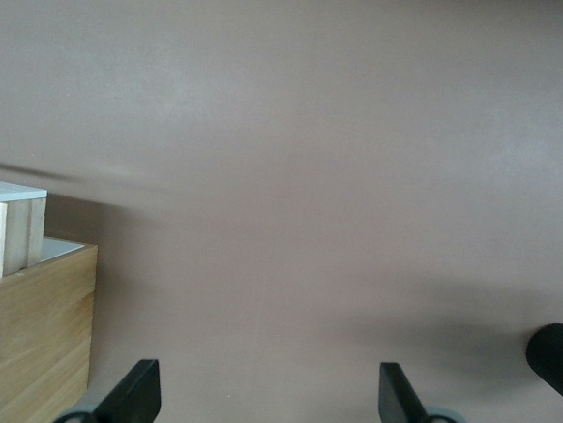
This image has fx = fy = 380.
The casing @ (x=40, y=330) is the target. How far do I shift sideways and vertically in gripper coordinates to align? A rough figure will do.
12 in left, 4 in down
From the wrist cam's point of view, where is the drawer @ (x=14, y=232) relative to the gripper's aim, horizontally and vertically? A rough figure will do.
12 in left, 1 in up
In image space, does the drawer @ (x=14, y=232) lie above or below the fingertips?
Above
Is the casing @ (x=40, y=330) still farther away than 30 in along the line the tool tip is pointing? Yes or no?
No
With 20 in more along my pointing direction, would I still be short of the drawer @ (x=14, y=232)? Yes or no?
No
